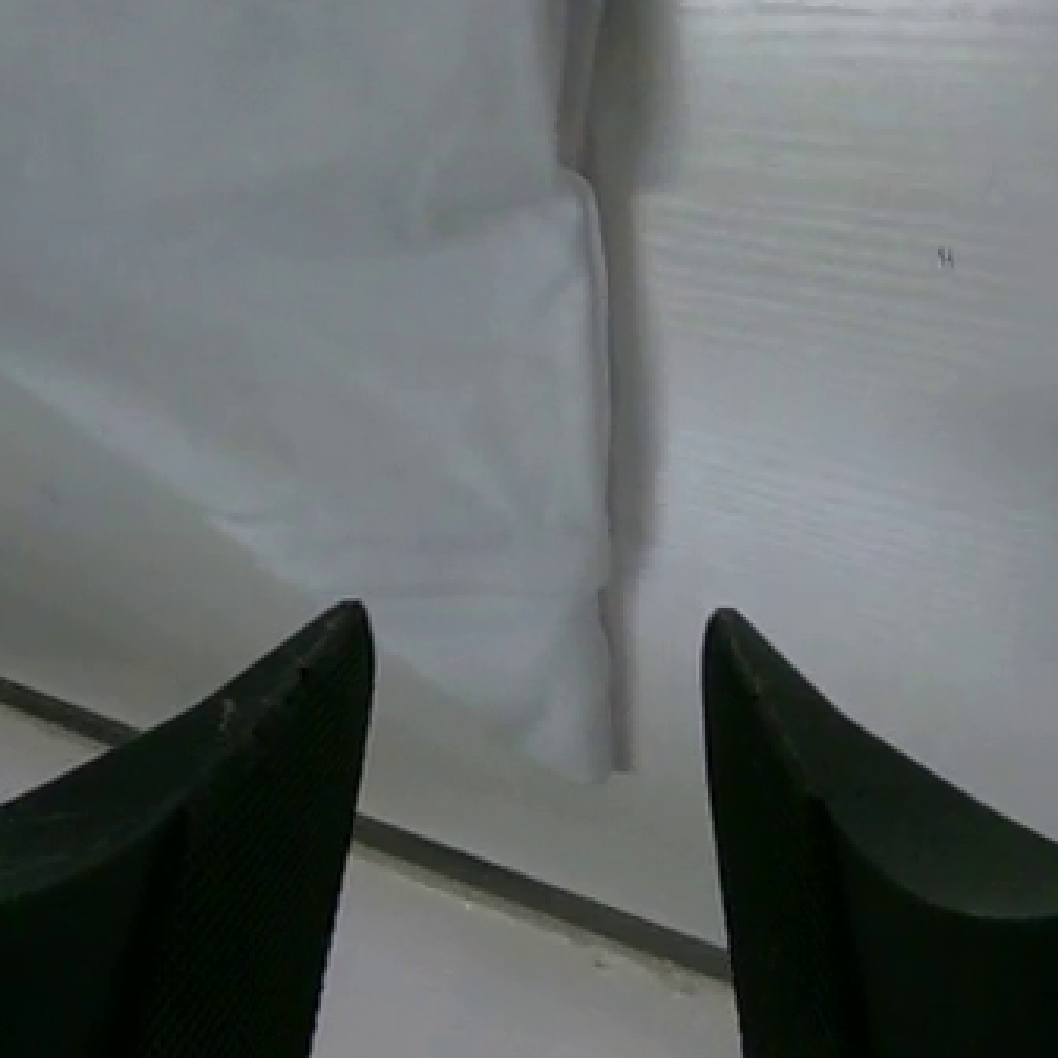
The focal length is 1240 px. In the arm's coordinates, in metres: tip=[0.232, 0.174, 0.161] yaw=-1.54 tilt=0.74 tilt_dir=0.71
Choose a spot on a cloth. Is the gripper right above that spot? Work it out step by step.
Cloth: at (284, 121)
Going straight down, the gripper lands at: (889, 380)
Error right in the image ≈ -0.135 m
Error up in the image ≈ 0.052 m
Image right, in the arm's axes = (cos(yaw), sin(yaw)) = (cos(-1.54), sin(-1.54)) = (0.031, -1.000)
Image up, in the arm's axes = (-sin(yaw), cos(yaw)) = (1.000, 0.031)
Move = error right · image right + error up · image up = -0.135 · (0.031, -1.000) + 0.052 · (1.000, 0.031) = (0.048, 0.137) m
New position = tip + move = (0.232, 0.174) + (0.048, 0.137) = (0.280, 0.311) m
Distance to move = √(0.048² + 0.137²) = 0.145 m
Lined up (within 0.02 m)? 0.145 ≥ 0.02, so no
